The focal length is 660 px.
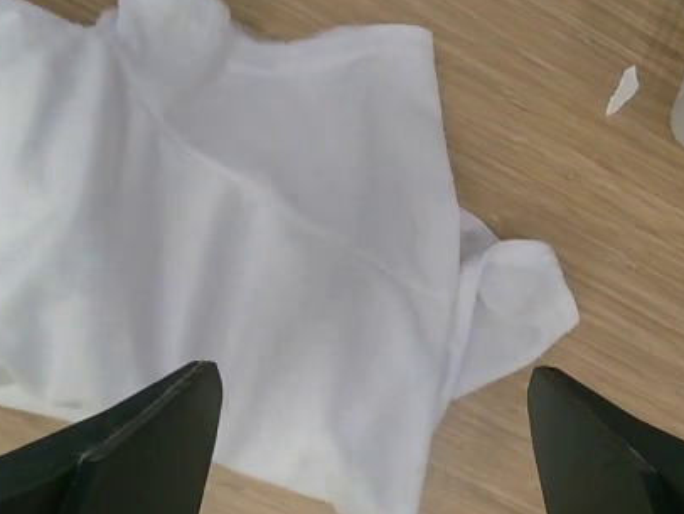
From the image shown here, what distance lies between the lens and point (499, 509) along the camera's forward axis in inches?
12.65

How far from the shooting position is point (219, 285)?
27.6 centimetres

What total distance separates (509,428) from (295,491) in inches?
4.36

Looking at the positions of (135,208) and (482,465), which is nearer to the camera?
(135,208)

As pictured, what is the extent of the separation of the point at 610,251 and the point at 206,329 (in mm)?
204

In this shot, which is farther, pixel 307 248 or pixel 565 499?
pixel 307 248

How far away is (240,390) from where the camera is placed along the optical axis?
0.276 meters

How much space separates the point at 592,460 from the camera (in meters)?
0.102

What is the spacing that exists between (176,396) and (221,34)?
0.722ft

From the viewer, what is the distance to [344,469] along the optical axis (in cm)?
28.2

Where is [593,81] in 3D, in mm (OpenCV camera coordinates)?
(128, -89, 334)

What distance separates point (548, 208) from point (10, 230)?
0.240m

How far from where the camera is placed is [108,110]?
260mm

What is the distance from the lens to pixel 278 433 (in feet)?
0.918

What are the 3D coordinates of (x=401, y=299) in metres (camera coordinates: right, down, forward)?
(0.027, 0.019, 0.297)

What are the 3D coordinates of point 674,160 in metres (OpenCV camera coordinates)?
(0.173, -0.050, 0.335)

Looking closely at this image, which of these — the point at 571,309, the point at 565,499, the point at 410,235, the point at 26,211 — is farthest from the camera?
the point at 571,309

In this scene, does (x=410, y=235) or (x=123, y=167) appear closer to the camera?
(x=123, y=167)

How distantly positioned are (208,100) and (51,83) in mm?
65

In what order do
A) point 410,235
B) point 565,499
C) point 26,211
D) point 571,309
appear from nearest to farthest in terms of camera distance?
point 565,499 → point 26,211 → point 410,235 → point 571,309

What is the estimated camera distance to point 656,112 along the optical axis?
13.21 inches

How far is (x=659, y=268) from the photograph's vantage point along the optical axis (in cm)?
33.2

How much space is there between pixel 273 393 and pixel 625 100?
22.9cm
